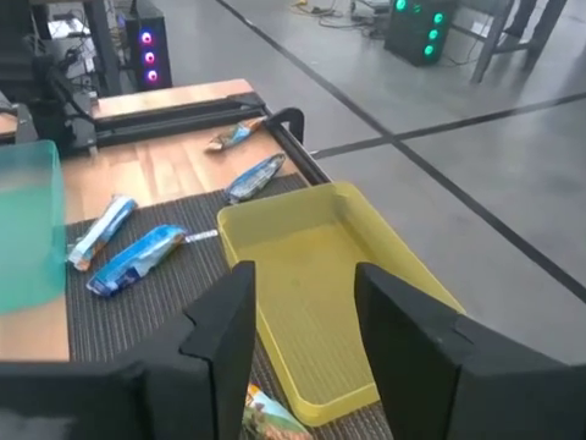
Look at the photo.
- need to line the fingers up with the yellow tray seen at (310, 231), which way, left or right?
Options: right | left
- right
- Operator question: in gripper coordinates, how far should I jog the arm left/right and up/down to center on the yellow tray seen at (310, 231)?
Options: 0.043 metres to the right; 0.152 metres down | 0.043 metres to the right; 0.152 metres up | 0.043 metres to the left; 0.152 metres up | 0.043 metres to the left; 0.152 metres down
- 0.043 metres to the right; 0.152 metres down
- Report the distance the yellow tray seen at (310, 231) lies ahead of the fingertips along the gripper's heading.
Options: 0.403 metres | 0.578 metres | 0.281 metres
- 0.403 metres
